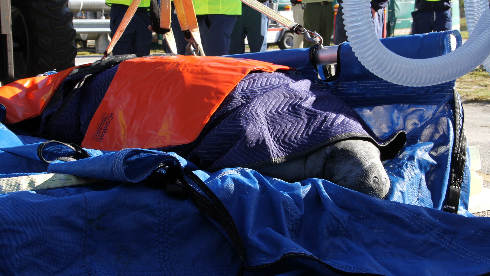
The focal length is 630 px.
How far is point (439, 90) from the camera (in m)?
2.56
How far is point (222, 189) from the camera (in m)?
2.04
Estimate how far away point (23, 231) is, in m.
1.82
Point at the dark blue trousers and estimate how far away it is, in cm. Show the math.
Pixel: (208, 33)
Endpoints: (173, 34), (230, 33)
Apparent size = √((230 - 173)² + (34 - 33)²) = 57 px
True size ≈ 41.4 cm
Depth = focal length × true size / apparent size = 630 × 41.4 / 57 = 457.6 cm
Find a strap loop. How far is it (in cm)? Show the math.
Pixel: (67, 158)
Endpoints: (37, 150), (89, 154)
Apparent size = √((89 - 37)² + (154 - 150)²) = 52 px
True size ≈ 19.5 cm
Depth = focal length × true size / apparent size = 630 × 19.5 / 52 = 236.2 cm
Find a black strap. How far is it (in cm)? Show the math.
Pixel: (457, 158)
Endpoints: (453, 212), (456, 92)
Apparent size = √((456 - 453)² + (212 - 92)²) = 120 px
True size ≈ 45.6 cm
Depth = focal length × true size / apparent size = 630 × 45.6 / 120 = 239.4 cm
